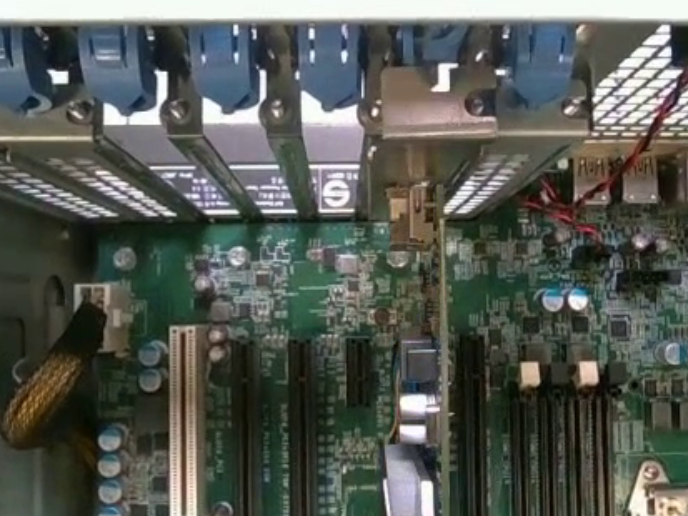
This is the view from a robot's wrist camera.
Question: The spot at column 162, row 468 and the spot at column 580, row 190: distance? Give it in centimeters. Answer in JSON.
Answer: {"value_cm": 18.0}

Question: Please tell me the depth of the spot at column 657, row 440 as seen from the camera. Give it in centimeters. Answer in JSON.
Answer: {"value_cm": 23.7}

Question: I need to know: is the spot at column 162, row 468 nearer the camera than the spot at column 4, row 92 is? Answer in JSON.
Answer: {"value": false}

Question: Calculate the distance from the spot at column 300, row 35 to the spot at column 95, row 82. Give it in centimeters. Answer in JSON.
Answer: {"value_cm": 3.9}

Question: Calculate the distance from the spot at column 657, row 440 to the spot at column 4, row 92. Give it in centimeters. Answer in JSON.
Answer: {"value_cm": 23.4}

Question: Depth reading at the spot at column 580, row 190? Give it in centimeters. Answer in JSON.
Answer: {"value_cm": 23.2}

